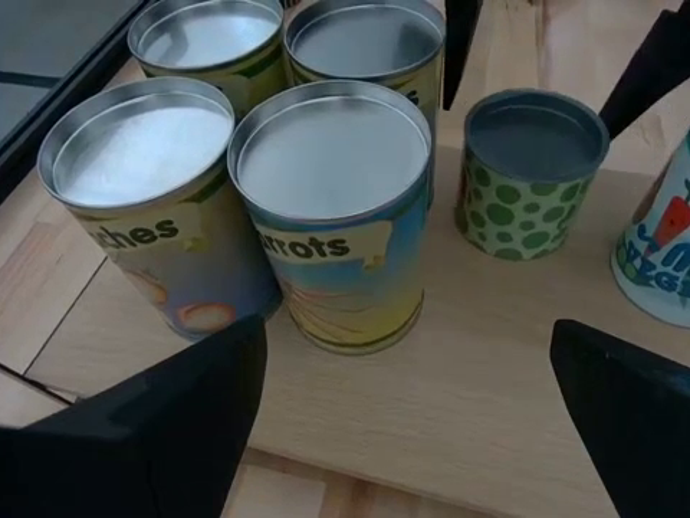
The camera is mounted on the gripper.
[request] Estimate the extra distance from the camera to pixel x=490, y=32 compared with the short green-dotted can at x=532, y=174.
(a) 451 millimeters
(b) 837 millimeters
(c) 243 millimeters
[reply] c
[request] Estimate the extra distance from the camera to pixel x=12, y=135 compared with pixel x=477, y=446.
(a) 198 millimeters
(b) 411 millimeters
[reply] a
[request] Estimate the extra distance from the camera to pixel x=555, y=23 compared with pixel x=246, y=160.
(a) 289 millimeters
(b) 190 millimeters
(c) 126 millimeters
[reply] a
[request] Estimate the extra distance from the camera to pixel x=582, y=229 compared with pixel x=525, y=184.
(a) 50 millimeters
(b) 26 millimeters
[reply] a
